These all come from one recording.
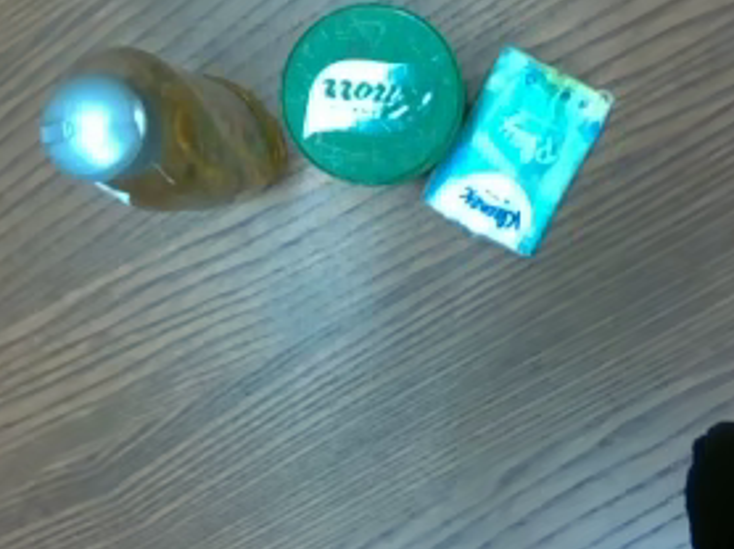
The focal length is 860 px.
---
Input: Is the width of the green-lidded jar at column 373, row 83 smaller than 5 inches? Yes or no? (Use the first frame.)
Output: Yes
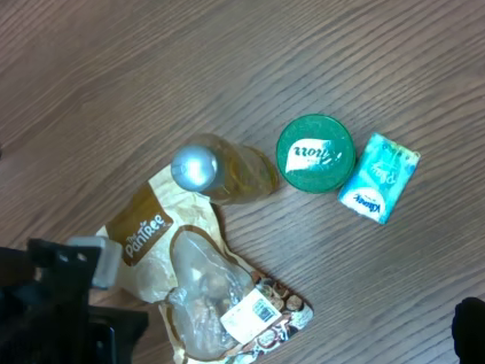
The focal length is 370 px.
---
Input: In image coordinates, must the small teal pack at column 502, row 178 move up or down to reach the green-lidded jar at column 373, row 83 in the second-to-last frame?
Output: Up
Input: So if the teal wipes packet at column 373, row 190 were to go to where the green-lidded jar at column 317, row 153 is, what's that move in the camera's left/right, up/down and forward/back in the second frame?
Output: Left: 2.3 inches, then up: 1.2 inches, then back: 2.1 inches
